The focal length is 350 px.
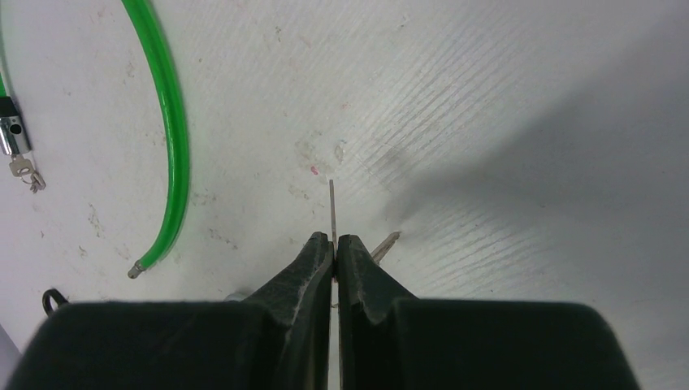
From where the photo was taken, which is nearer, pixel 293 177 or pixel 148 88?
pixel 293 177

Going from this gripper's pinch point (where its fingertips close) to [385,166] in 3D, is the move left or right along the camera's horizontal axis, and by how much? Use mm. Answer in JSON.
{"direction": "right", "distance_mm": 25}

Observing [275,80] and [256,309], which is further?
[275,80]

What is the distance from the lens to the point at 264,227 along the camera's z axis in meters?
0.234

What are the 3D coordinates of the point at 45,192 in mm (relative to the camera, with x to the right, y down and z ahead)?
(-337, -3, 395)

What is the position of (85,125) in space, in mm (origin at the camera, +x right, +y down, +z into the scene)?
(-226, -61, 307)

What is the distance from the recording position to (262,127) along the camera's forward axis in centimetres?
20.8

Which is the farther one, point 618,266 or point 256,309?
point 618,266

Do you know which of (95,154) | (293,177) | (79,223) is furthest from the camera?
(79,223)

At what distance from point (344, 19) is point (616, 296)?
168 mm

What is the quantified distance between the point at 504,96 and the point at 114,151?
0.301 metres

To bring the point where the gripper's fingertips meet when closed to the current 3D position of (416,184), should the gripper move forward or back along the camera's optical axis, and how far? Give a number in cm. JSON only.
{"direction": "forward", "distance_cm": 2.2}

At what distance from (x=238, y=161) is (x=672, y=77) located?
0.209 m

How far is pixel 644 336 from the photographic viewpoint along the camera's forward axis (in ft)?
0.469

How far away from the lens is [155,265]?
323mm

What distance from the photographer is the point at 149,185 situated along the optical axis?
0.287m

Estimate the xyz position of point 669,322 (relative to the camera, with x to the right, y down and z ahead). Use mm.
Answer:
(129, 51, 137)

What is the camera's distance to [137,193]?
30.0 centimetres

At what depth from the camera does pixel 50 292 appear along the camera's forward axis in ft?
1.568

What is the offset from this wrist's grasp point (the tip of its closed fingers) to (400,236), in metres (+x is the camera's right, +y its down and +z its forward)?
(0.034, 0.004, 0.036)

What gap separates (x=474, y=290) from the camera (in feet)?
0.571

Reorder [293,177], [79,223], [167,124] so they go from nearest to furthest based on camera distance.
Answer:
[293,177]
[167,124]
[79,223]

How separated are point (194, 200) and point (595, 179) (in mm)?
244

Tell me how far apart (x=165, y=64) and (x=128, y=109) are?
0.068 metres

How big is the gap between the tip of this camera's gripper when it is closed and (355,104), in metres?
0.068

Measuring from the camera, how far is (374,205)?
18.7 centimetres

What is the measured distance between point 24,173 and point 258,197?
327mm
